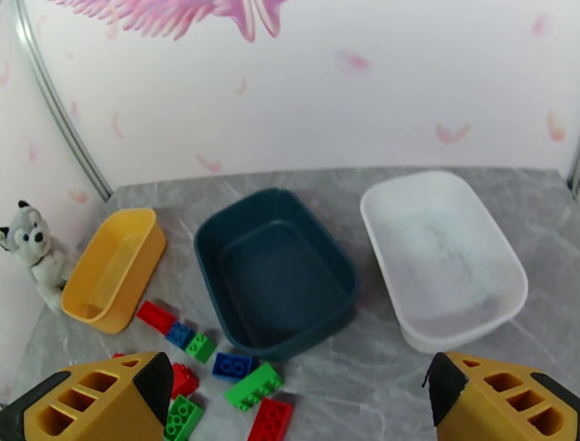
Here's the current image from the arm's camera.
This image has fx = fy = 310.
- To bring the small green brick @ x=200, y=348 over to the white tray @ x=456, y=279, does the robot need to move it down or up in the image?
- Up
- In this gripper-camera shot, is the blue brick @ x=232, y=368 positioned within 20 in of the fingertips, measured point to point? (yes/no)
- Yes
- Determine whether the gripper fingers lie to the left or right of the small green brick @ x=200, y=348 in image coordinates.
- Right
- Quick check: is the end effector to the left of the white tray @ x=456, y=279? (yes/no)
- Yes
